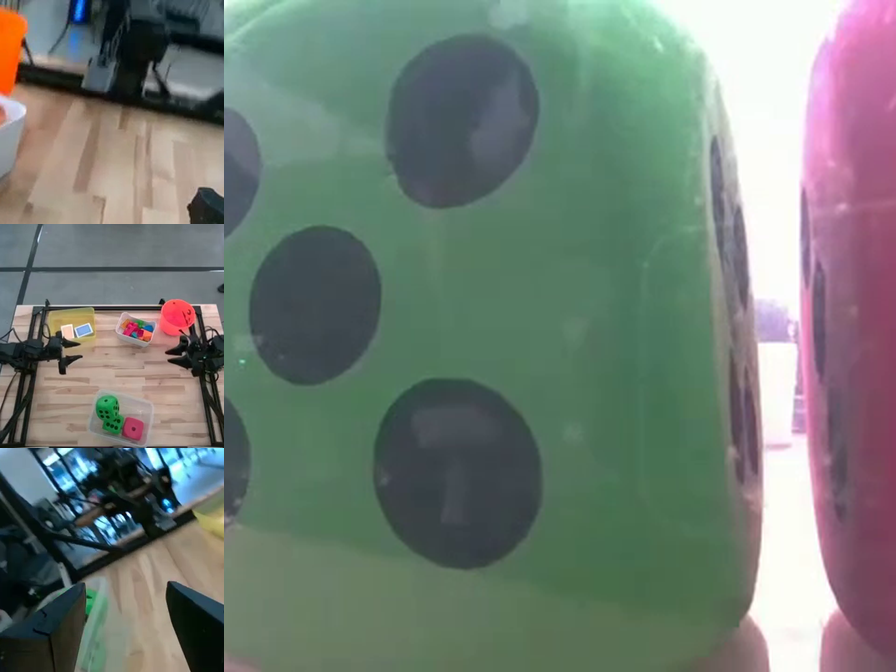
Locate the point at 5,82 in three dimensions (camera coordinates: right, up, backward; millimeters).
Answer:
(-165, 46, -588)

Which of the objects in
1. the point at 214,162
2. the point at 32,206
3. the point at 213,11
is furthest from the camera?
the point at 213,11

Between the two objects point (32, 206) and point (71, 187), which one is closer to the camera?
point (32, 206)

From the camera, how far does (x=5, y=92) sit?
1.975 feet

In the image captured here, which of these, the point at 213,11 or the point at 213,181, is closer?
the point at 213,181

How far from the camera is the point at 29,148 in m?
0.528

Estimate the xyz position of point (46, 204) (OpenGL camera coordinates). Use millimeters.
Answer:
(-75, -105, -432)

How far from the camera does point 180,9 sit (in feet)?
3.712

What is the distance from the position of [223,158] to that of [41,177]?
0.294 metres

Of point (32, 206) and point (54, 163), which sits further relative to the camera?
point (54, 163)

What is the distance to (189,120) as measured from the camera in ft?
2.364

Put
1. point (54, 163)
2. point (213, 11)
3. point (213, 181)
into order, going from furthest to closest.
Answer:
point (213, 11)
point (213, 181)
point (54, 163)

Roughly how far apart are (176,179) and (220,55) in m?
0.654

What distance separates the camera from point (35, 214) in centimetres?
41.1

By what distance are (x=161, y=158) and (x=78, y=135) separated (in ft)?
0.412

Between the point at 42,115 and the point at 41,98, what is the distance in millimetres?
63

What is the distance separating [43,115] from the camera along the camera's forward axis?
2.041 ft

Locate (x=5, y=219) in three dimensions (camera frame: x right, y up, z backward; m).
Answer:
(-0.113, -0.114, -0.394)

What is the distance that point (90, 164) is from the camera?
1.718 feet

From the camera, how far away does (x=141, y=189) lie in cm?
49.8

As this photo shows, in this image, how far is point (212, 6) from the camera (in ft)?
4.596

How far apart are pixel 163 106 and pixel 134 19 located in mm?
164

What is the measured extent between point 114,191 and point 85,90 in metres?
0.278
